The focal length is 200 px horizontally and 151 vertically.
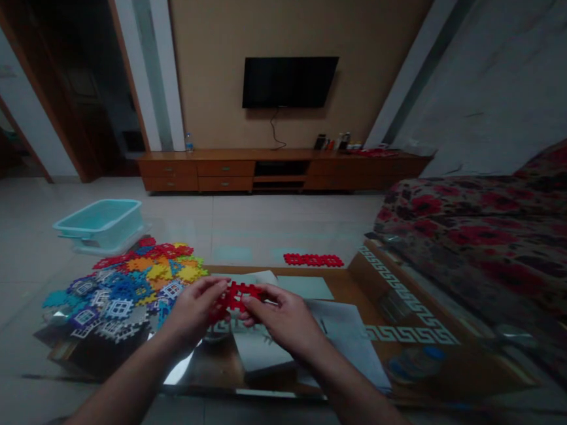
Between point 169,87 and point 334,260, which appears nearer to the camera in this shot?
point 334,260

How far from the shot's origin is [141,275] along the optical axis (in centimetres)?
43.5

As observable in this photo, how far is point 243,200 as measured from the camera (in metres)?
1.96

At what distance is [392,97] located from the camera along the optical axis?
6.764 ft

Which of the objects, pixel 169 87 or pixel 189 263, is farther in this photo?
pixel 169 87

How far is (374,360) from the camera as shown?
71.5 cm

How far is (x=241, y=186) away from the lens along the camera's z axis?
188.6cm

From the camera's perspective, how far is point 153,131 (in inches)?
65.32

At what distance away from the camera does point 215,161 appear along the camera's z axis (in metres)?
1.67

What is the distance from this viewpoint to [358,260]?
105.3cm

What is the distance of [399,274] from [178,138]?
2.02 meters

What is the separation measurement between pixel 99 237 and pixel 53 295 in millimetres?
213

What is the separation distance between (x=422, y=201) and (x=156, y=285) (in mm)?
1231

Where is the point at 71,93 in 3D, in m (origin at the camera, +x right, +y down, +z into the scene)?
(-2.033, -1.576, 1.496)

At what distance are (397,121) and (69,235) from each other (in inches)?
102.64

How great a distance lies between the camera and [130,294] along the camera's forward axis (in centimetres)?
38.4

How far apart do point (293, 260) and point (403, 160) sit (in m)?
2.12

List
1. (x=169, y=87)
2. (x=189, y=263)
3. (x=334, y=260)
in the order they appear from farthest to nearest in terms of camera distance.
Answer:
(x=169, y=87)
(x=334, y=260)
(x=189, y=263)

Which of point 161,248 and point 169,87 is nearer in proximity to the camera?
point 161,248

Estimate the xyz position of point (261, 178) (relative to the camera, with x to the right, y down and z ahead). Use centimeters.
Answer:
(-21.2, -41.7, 192.6)

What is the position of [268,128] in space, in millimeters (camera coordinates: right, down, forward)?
(-149, -1032, 1963)

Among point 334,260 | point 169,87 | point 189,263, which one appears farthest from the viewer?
point 169,87

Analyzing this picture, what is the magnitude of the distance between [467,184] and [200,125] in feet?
6.18
